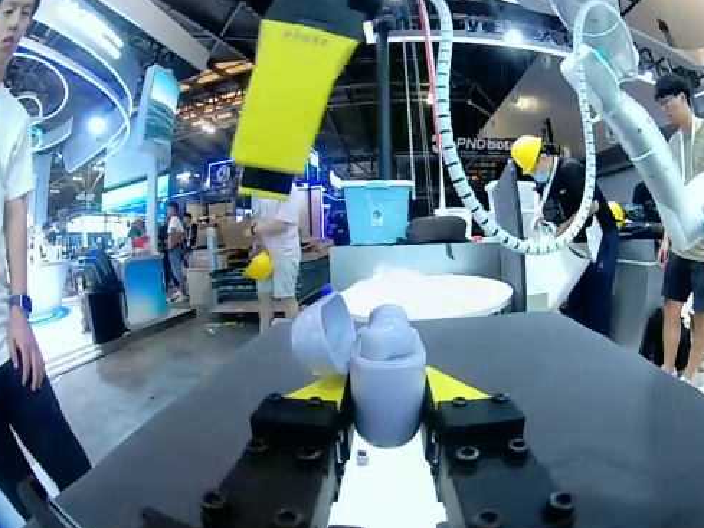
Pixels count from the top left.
please estimate depth for the spot at pixel <507, 35>
7.5 feet or so.
How much more distant from the viewpoint is the spot at pixel <184, 163> than the spot at pixel <156, 85>?
The spot at pixel <184, 163> sits 10.8 feet further back.
What's the depth to the spot at pixel <423, 495>?
Maybe 0.6 feet.
I'm wondering how far the spot at pixel <128, 310> is from the spot at pixel <423, 495>.
Estimated: 10.1 feet.
Tell me how far into the scene the spot at pixel <556, 400> sits, measured from the camera.
I'd say 0.9 feet.
For this image, determine the depth of the spot at pixel <385, 74>.
8.2 feet from the camera.
what is distance of the spot at pixel <128, 310> to the camera
Maybe 7.6 feet.
